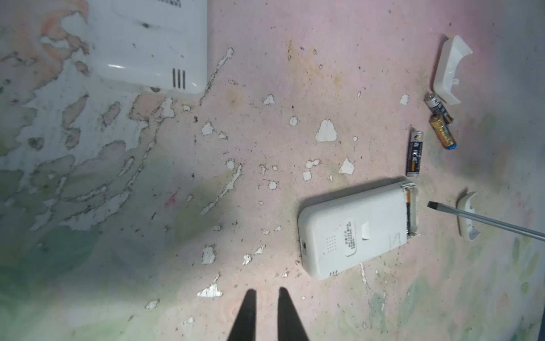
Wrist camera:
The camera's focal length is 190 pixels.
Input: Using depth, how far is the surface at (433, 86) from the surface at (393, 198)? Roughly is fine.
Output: That's roughly 13 centimeters.
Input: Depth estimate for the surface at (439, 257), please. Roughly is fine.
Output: Roughly 23 centimeters.
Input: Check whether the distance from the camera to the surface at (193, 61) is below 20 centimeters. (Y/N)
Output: Y
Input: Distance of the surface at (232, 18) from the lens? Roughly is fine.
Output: Looks like 12 centimeters.
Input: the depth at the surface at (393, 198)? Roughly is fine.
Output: Depth: 17 centimeters.
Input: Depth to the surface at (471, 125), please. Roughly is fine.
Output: The camera is 24 centimeters from the surface at (471, 125).
